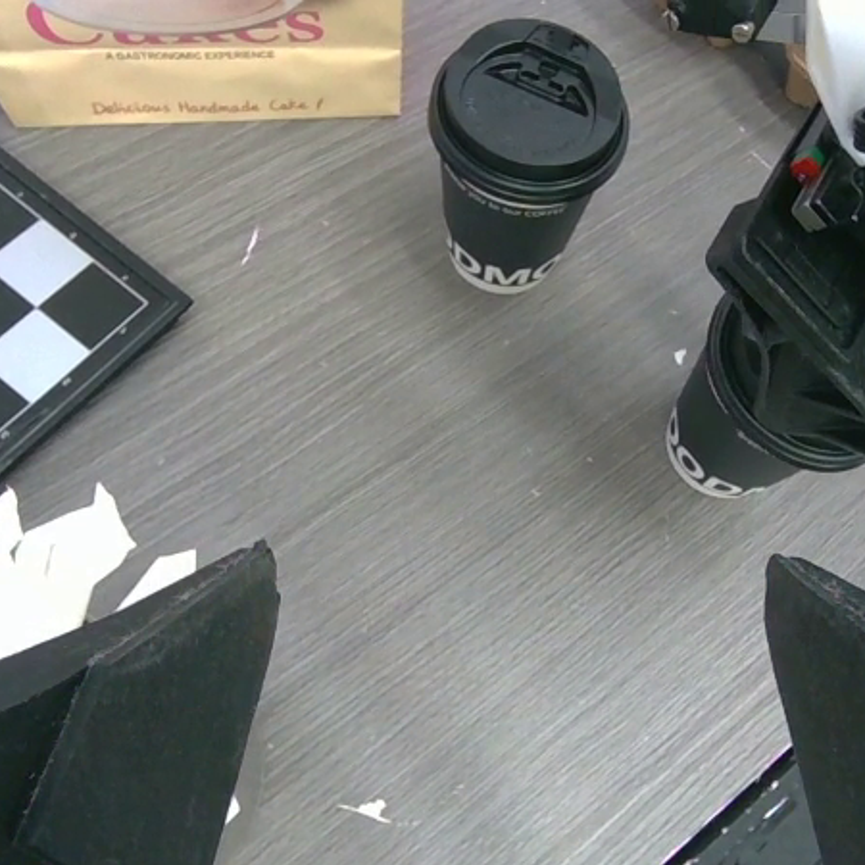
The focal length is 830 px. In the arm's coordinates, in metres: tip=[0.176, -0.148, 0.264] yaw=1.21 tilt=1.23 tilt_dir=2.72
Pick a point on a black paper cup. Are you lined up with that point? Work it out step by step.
Black paper cup: at (529, 110)
Going straight down, the gripper lands at: (443, 694)
Gap right in the picture ≈ 0.023 m
Gap up in the picture ≈ 0.233 m
Picture right, in the arm's axes = (cos(yaw), sin(yaw)) = (cos(1.21), sin(1.21)) = (0.353, 0.936)
Picture up, in the arm's axes = (-sin(yaw), cos(yaw)) = (-0.936, 0.353)
Move = gap right · picture right + gap up · picture up = 0.023 · (0.353, 0.936) + 0.233 · (-0.936, 0.353) = (-0.210, 0.104) m
Goal = tip + move = (0.176, -0.148) + (-0.210, 0.104) = (-0.034, -0.044) m
Distance to move = √((-0.210)² + 0.104²) = 0.234 m
Lined up (within 0.02 m)? 0.234 ≥ 0.02, so no
